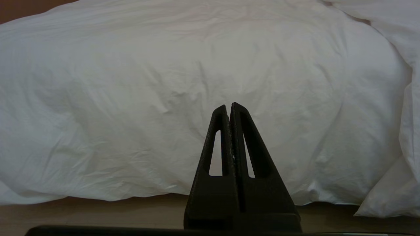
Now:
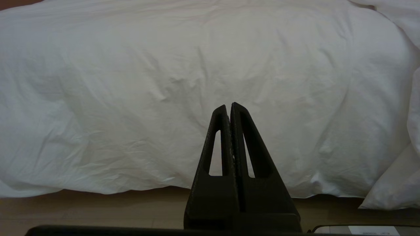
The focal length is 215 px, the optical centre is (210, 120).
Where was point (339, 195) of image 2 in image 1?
[335, 202]
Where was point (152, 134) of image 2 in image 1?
[155, 144]
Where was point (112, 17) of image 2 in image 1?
[116, 30]
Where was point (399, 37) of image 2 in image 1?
[391, 53]
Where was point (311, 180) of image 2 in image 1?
[308, 188]
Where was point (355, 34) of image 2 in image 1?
[350, 50]
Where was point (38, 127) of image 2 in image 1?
[46, 137]
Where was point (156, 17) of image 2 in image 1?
[158, 30]
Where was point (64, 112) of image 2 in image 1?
[70, 124]
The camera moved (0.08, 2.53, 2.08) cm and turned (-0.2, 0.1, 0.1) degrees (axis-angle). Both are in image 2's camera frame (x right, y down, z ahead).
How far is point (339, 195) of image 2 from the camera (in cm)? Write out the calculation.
In image 1: (335, 202)
Lens distortion: small
Without the rotation = (335, 202) rotated by (0.2, -0.1, -0.1) degrees = (334, 201)
Shift in y = 201 - 195 = 6 px, too small to triangulate
Estimated depth: about 58.6 cm
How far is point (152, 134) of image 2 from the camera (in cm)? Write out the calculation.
In image 1: (155, 144)
Lens distortion: small
Without the rotation = (155, 144) rotated by (0.2, -0.1, -0.1) degrees = (155, 143)
Shift in y = 143 - 134 = 9 px, too small to triangulate
Estimated depth: about 48.9 cm
